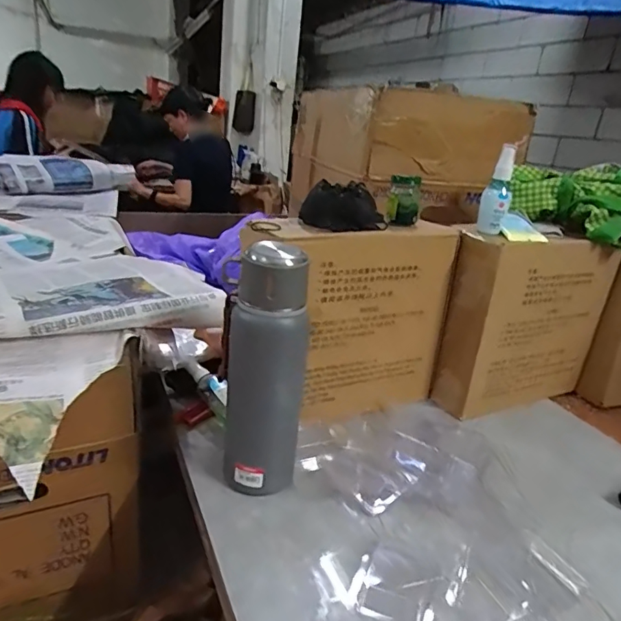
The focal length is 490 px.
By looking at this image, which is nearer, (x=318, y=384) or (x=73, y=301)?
(x=73, y=301)

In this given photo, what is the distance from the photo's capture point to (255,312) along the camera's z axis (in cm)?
49.2

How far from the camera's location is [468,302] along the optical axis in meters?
0.710

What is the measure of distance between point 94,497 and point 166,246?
69.5 centimetres

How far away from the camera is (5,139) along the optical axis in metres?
2.241

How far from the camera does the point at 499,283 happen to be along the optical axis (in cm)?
67.5

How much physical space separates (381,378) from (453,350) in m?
0.118

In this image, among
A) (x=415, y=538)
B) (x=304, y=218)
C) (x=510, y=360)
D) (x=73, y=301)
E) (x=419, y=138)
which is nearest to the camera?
(x=415, y=538)

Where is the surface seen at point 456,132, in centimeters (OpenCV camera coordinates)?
(25.9, -31.6, 87.1)

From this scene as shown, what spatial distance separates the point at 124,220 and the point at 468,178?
1.108 metres

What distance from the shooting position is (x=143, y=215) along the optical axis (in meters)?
1.629

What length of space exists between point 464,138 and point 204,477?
71.1 cm

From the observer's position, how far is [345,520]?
20.78 inches

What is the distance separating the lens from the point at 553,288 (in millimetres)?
739

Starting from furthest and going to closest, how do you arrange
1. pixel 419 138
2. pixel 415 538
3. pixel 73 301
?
pixel 419 138 → pixel 73 301 → pixel 415 538

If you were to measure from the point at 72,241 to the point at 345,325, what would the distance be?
582 millimetres

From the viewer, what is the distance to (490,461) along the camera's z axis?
0.621 metres

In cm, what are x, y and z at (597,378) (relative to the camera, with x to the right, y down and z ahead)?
(49.4, 11.7, 84.6)

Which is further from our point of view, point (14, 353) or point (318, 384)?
point (318, 384)

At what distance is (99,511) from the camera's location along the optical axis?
67.6cm

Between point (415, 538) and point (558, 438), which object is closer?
point (415, 538)

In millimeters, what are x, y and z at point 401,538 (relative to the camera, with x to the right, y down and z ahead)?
(96, 241, 519)

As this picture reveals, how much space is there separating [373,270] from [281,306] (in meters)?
0.208
